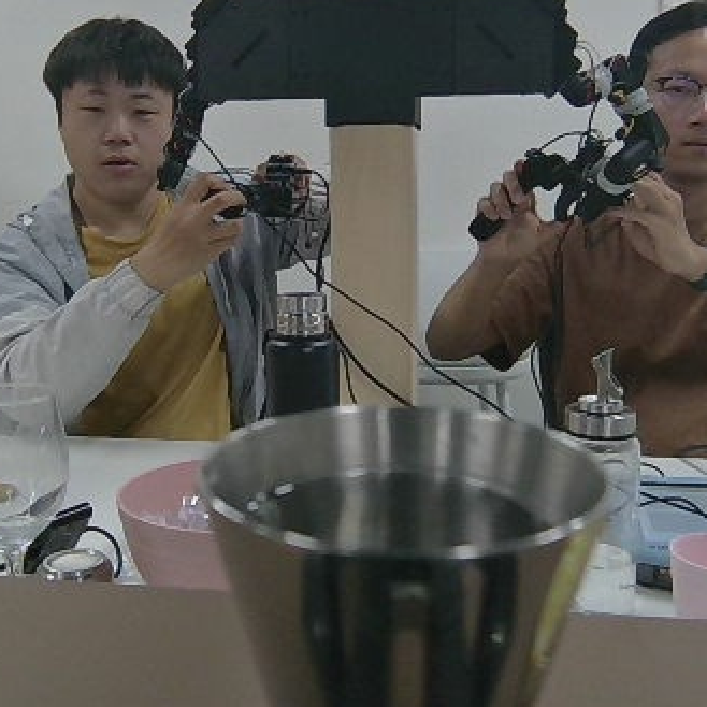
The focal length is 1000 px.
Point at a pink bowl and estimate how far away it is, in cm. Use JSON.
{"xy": [175, 555], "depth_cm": 68.2}
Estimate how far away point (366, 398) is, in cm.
115.1
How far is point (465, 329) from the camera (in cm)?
153.9
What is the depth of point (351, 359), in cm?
114.9
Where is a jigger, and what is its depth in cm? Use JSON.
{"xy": [394, 602], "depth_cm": 17.5}
